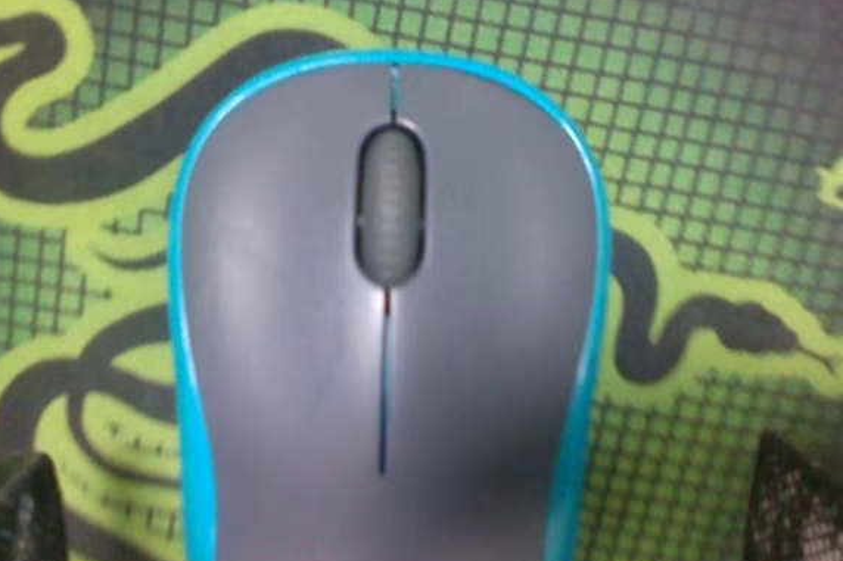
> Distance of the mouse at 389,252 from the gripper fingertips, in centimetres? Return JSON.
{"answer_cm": 3}
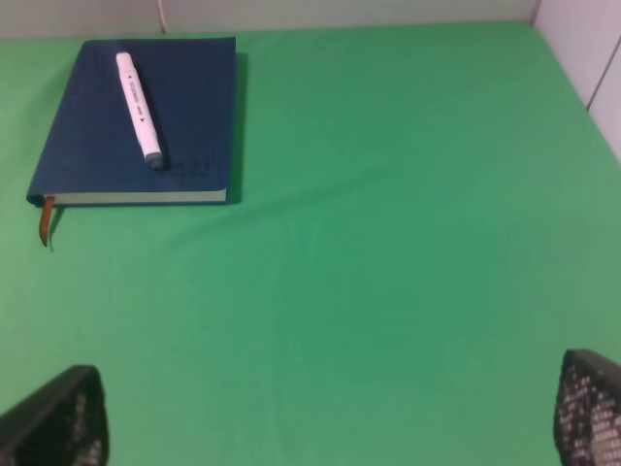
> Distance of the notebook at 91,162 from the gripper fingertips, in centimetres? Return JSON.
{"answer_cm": 42}
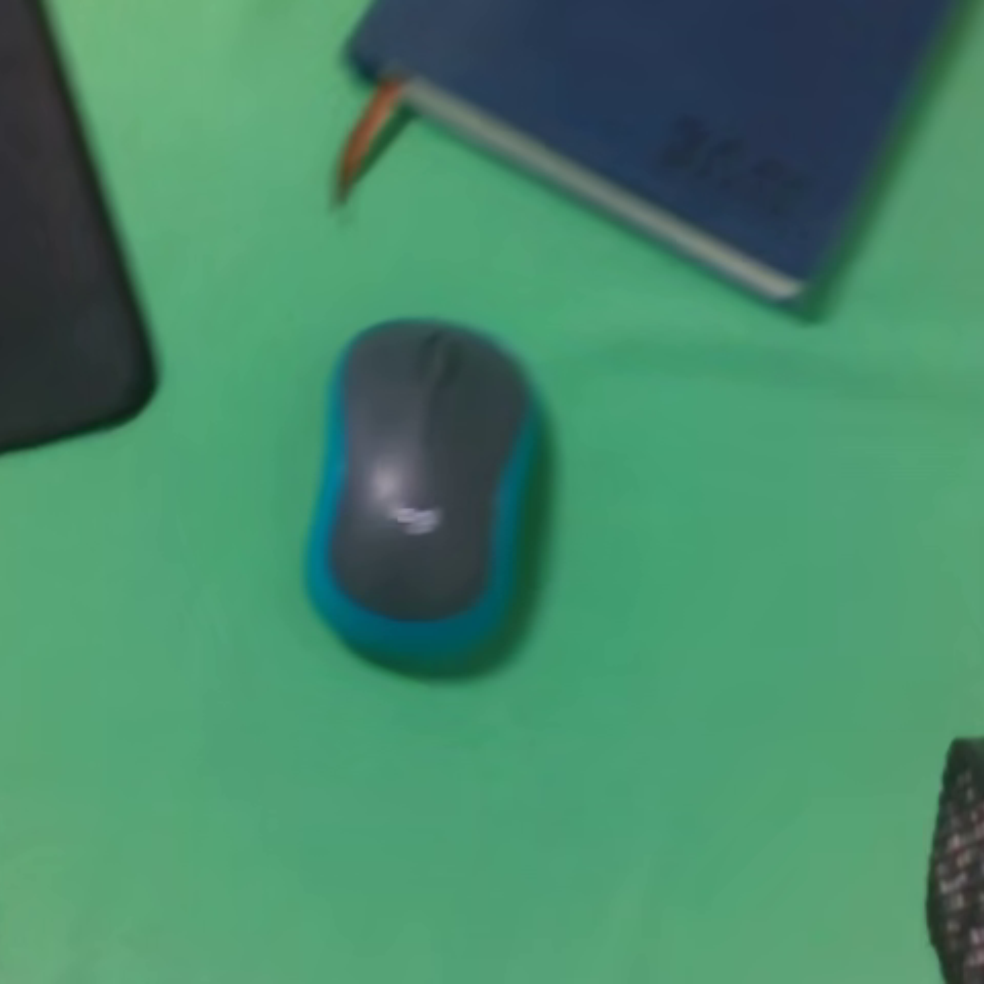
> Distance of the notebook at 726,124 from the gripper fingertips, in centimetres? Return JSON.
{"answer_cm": 31}
